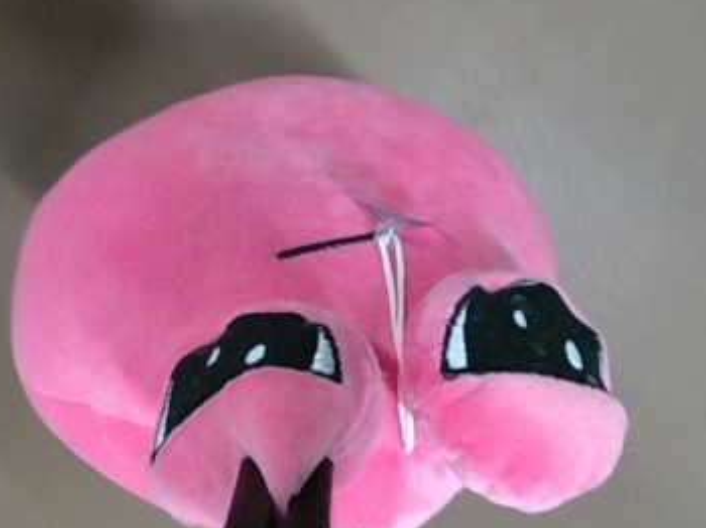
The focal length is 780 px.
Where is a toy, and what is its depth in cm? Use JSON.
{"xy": [295, 273], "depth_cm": 23.4}
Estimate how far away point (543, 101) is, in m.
0.460
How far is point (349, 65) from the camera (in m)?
0.456
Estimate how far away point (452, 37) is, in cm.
45.2
